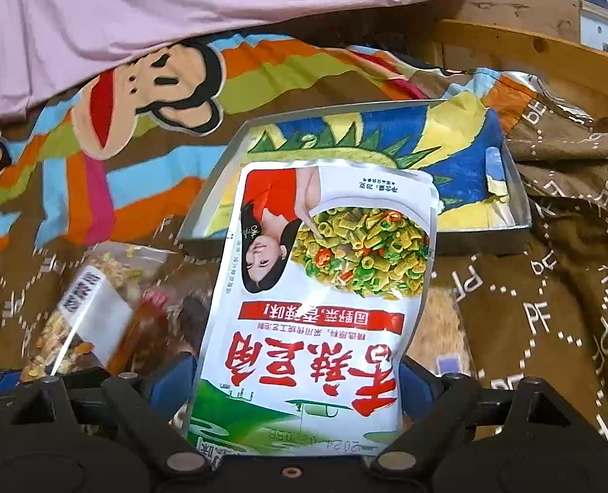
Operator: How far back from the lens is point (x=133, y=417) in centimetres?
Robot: roughly 6.5 centimetres
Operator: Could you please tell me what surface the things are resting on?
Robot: A brown patterned blanket
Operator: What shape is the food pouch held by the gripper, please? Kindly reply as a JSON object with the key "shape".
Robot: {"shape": "rectangular"}
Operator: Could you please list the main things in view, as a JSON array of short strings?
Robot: ["white, red and green food pouch", "open shallow box or tray with a blue and yellow inside", "clear packet with a white label", "brown patterned blanket with colourful stripes and a cartoon face", "pink cloth", "black gripper fingers"]
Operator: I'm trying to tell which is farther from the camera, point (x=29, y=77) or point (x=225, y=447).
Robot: point (x=29, y=77)
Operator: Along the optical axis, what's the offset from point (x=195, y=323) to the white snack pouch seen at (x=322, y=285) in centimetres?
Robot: roughly -16.1 centimetres
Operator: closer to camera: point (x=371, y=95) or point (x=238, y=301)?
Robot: point (x=238, y=301)
